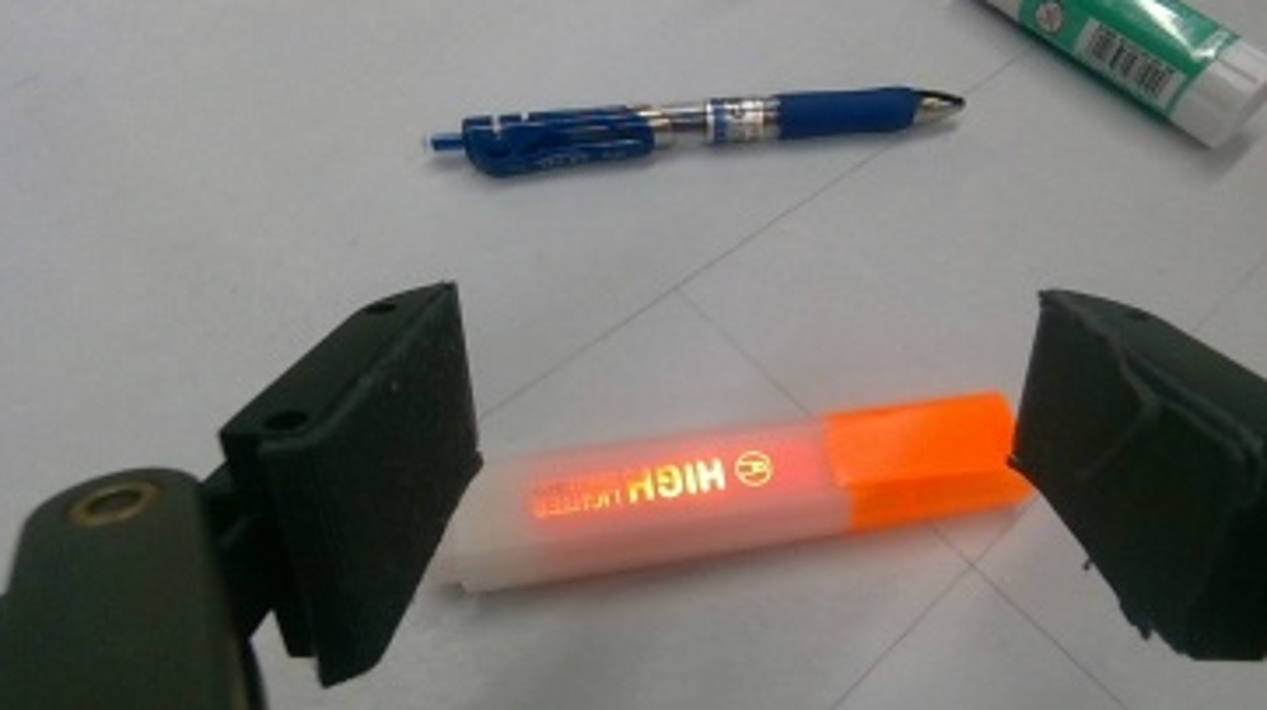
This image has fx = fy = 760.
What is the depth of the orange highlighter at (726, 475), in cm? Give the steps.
Physical size ≈ 2.3 cm
Edges: (719, 430), (738, 548)
Size in pixels = √((738 - 719)² + (548 - 430)²) = 120 px
Distance = focal length × physical size / size in pixels = 760 × 2.3 / 120 = 14.6 cm
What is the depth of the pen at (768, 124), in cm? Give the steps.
Physical size ≈ 14.8 cm
Edges: (432, 151), (959, 109)
Size in pixels = √((959 - 432)² + (151 - 109)²) = 529 px
Distance = focal length × physical size / size in pixels = 760 × 14.8 / 529 = 21.3 cm
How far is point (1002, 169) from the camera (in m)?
0.211
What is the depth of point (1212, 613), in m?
0.077
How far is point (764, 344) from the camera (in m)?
0.180
